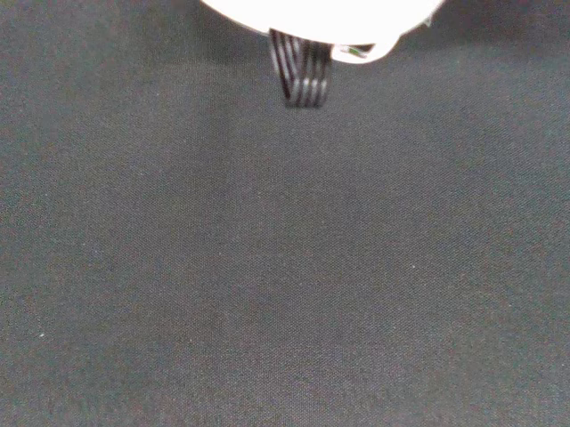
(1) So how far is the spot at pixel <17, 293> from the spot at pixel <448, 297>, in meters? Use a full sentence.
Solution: Measured point to point, the spot at pixel <17, 293> and the spot at pixel <448, 297> are 0.168 meters apart.
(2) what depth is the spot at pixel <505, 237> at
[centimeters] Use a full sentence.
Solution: The spot at pixel <505, 237> appears at a camera distance of 21.5 centimeters.
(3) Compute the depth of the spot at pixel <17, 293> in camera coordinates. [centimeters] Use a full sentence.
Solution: From the viewpoint of this photo, the spot at pixel <17, 293> is 21.6 centimeters away.
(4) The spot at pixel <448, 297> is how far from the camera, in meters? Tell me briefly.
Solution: The spot at pixel <448, 297> sits 0.211 meters from the camera.
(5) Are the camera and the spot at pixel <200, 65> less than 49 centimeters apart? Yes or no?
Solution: yes
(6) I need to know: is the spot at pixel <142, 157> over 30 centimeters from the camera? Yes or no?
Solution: no
